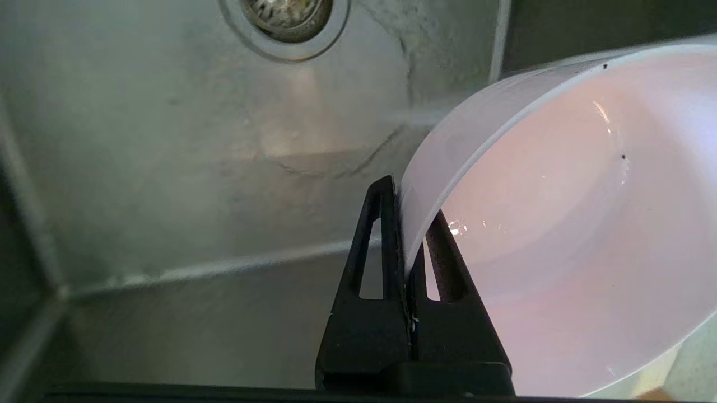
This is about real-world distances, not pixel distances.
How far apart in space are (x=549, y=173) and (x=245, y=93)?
0.286 metres

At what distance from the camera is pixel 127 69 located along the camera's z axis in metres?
0.312

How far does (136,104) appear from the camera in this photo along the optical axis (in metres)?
0.322

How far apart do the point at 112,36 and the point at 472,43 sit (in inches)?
13.97

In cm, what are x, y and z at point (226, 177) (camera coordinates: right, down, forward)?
(-13.4, -3.0, 36.7)

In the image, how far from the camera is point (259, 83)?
353mm

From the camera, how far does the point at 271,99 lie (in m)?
0.361

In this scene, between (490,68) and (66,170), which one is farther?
(490,68)

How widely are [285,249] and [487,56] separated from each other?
324 mm

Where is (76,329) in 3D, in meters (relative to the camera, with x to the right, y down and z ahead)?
(-0.261, 0.113, 0.333)

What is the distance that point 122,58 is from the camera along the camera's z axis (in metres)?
0.308

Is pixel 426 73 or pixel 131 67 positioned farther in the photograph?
pixel 426 73

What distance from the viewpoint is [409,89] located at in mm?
407

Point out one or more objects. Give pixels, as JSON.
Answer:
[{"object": "bowl", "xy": [565, 223]}]

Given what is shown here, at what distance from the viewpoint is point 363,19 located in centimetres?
36.4

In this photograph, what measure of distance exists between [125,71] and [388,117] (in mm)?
255

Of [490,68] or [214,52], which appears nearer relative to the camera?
[214,52]

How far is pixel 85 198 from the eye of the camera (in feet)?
1.081
